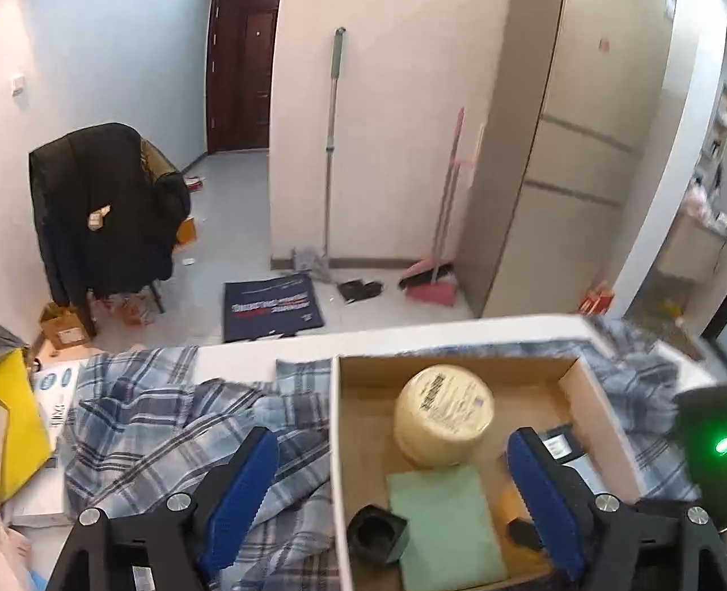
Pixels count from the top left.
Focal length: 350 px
**Question:** is the point at (144, 230) behind the point at (299, 522) depth-wise
Answer yes or no.
**Answer:** yes

**Question:** depth of the point at (535, 219) relative to the point at (506, 551), how much more
Answer in cm. A rough figure will do.
**Answer:** ~99 centimetres

**Question:** What distance is the point at (500, 112) from the camera at in cm? A rough figure will do.
**Answer:** ~122 centimetres

**Question:** Tell me the distance between the camera and the point at (203, 173). Answer in cm. A rough figure will do.
**Answer:** ~310 centimetres

**Question:** Find out if the point at (370, 262) is farther than 90 centimetres from the camera
Answer yes or no.
**Answer:** yes

